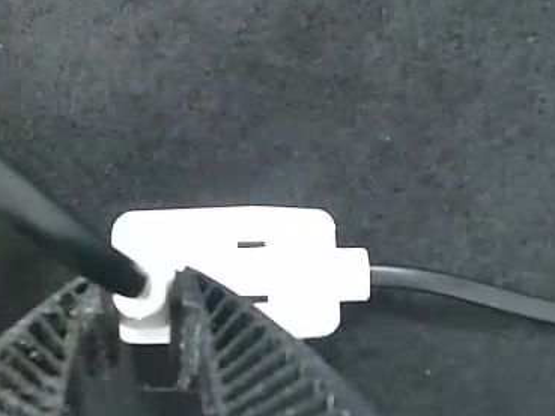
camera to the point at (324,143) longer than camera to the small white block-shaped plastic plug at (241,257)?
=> yes
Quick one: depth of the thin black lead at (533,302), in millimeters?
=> 164 millimeters
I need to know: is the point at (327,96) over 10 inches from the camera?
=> no
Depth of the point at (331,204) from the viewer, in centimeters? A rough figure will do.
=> 17 centimeters
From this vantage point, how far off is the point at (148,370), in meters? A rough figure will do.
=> 0.16 meters
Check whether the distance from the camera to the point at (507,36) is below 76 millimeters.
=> no
